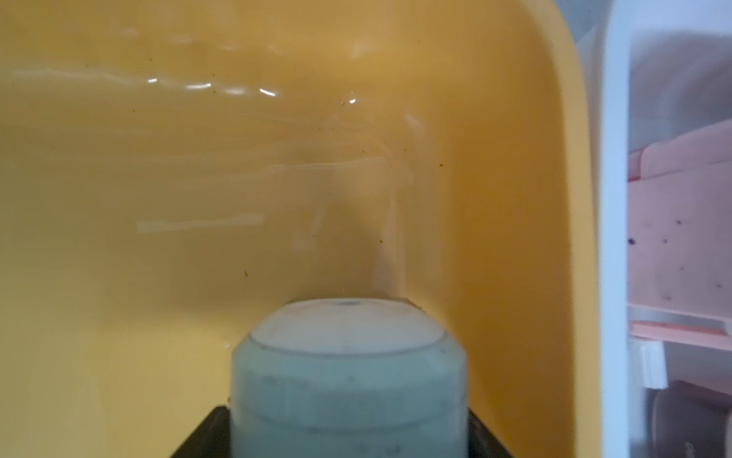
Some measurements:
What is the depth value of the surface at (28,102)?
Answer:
About 12.3 centimeters.
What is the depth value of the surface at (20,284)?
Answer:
About 11.9 centimeters.
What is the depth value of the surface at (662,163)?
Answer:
About 13.9 centimeters.
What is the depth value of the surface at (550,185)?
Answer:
About 10.1 centimeters.
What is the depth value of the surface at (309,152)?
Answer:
About 14.5 centimeters.
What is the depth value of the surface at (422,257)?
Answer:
About 15.1 centimeters.
